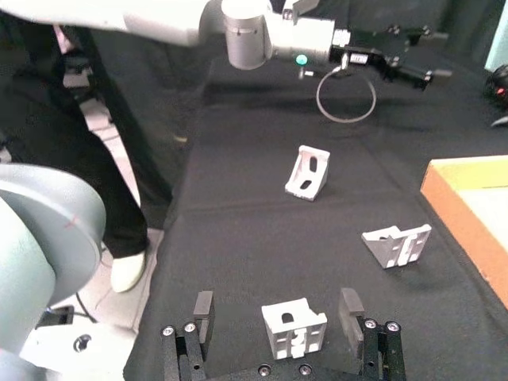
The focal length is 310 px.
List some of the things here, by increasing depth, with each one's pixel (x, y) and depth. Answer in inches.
white metal bracket: [293, 329]; 7.5 in
white metal bracket: [391, 247]; 9.9 in
orange cardboard box: [470, 195]; 13.4 in
white metal bracket: [309, 175]; 14.3 in

